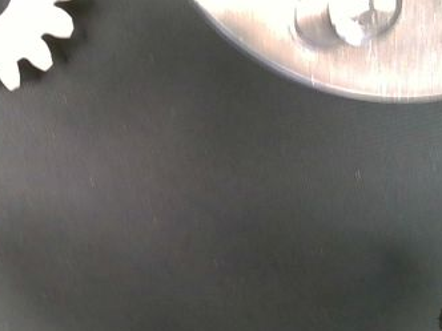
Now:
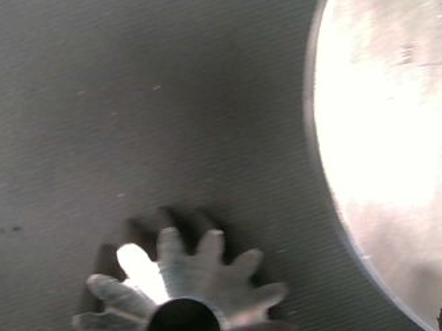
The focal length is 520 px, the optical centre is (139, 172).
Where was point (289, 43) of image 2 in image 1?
out of view
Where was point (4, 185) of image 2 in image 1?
out of view
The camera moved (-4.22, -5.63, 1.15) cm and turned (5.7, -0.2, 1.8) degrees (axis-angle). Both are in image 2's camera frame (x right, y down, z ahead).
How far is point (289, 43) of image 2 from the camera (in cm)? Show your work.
Match in image 1: out of view, so can't triangulate
Depth ≈ 11.3 cm
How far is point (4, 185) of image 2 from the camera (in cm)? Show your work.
Match in image 1: out of view, so can't triangulate
Depth ≈ 11.5 cm
